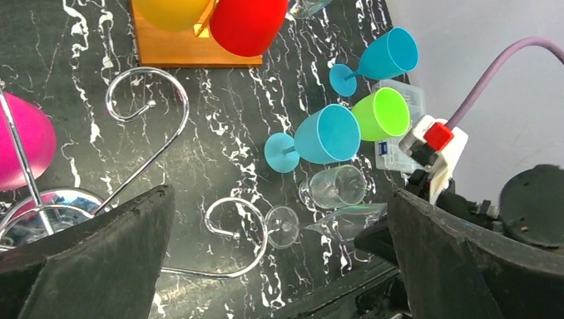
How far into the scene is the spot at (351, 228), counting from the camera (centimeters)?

43.9 centimeters

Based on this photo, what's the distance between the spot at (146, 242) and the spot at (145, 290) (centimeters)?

1.6 centimeters

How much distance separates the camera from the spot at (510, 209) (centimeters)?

24.8 centimeters

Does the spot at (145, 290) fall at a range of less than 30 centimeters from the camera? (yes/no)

Yes

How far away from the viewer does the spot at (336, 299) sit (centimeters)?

67.6 centimeters

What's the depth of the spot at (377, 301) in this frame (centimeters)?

70.8 centimeters

